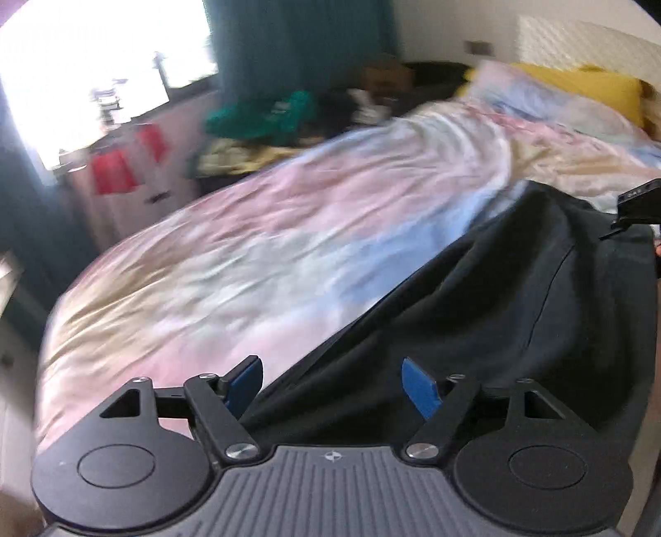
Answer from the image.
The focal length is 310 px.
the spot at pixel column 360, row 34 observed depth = 1572 mm.
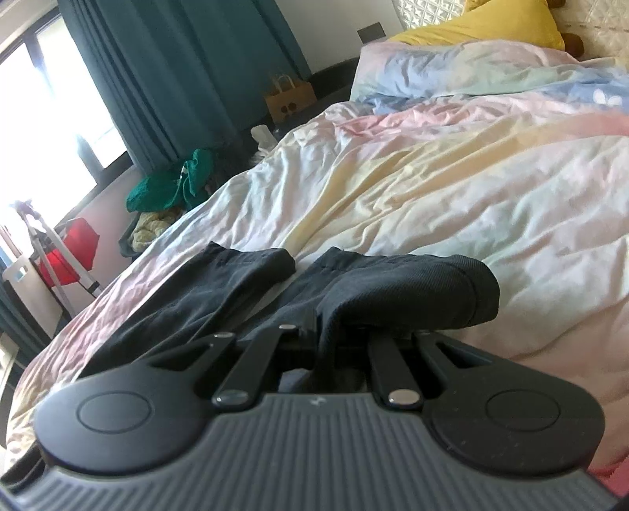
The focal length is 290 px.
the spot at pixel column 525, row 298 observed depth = 186 mm.
